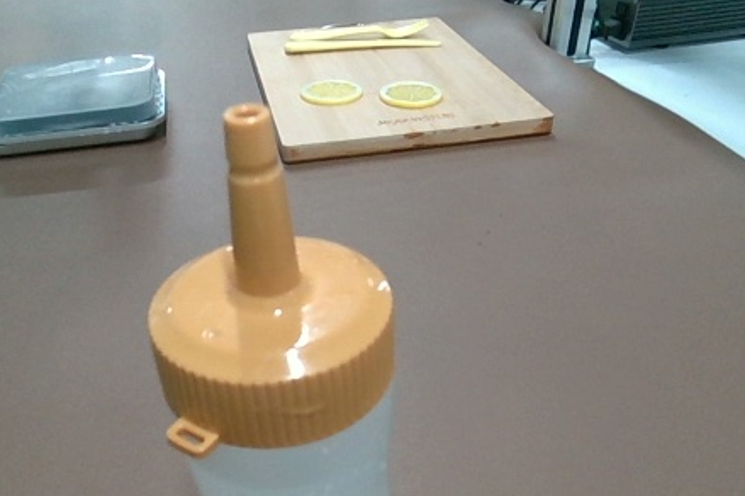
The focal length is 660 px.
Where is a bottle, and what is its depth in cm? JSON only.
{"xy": [272, 332], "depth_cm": 12.9}
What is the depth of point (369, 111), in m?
0.590
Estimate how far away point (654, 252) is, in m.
0.434
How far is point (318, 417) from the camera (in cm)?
13.1
